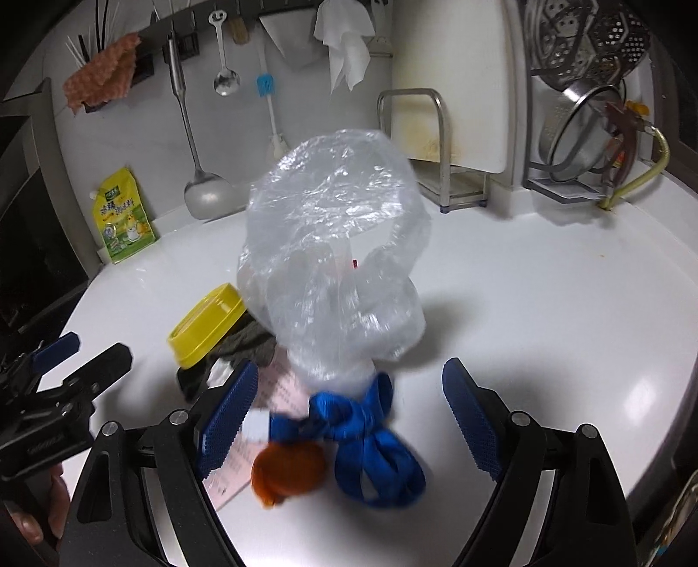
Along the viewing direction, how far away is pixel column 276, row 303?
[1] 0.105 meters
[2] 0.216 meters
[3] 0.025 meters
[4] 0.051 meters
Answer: [1]
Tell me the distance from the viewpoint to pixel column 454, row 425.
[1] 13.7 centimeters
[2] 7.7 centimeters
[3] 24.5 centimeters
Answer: [1]
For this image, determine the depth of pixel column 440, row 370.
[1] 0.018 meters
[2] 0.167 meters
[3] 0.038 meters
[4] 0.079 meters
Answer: [2]
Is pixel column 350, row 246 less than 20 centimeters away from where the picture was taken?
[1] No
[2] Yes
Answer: [2]
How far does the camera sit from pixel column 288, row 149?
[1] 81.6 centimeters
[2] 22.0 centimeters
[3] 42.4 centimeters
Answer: [3]
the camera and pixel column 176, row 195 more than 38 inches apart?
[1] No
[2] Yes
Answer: [1]
